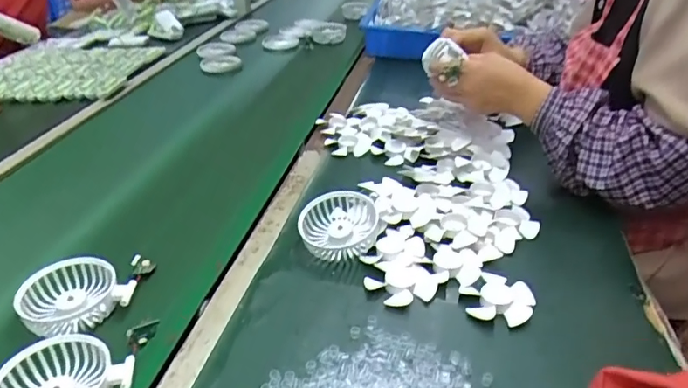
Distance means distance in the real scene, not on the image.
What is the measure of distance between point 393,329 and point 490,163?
0.322 m

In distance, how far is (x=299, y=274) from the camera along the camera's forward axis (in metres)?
0.548

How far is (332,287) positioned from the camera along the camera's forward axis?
530mm

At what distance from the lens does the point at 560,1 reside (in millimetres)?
1095

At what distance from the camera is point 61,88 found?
0.973 metres

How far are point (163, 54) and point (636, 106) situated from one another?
3.018 feet

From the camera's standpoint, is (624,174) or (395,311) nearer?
(395,311)

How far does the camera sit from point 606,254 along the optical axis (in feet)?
1.965

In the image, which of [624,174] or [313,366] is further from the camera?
[624,174]

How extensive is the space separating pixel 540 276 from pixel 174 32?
1071 millimetres

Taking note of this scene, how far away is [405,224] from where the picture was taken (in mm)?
614

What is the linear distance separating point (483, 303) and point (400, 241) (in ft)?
0.390

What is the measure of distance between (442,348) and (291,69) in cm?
92.4

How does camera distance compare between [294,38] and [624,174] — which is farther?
[294,38]

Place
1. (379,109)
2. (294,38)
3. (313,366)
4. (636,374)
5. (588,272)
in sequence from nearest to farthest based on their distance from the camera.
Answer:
(636,374)
(313,366)
(588,272)
(379,109)
(294,38)

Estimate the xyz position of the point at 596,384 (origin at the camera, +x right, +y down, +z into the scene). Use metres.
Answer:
(0.176, 0.132, 0.359)

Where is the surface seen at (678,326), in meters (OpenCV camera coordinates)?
(0.506, 0.200, 0.780)

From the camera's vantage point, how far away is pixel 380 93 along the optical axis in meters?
1.046

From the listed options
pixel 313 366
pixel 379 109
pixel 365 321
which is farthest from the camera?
pixel 379 109

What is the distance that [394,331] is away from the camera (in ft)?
1.575

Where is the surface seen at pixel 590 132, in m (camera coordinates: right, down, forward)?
(0.297, -0.074, 0.621)

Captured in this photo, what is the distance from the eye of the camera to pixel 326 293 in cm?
52.5

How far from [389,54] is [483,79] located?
0.478m
